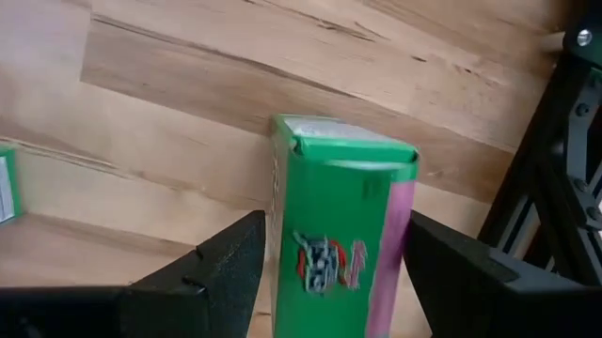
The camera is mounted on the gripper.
1. How far is the upright green cereal carton at <343, 236> from where the picture was taken?
approximately 9 cm
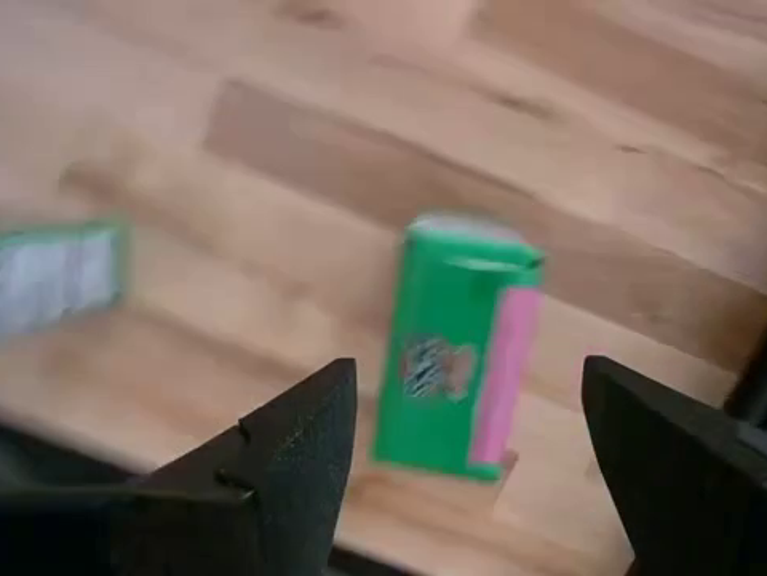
2. How far is the green carton at <456, 348> from where the picture was taken?
approximately 15 cm
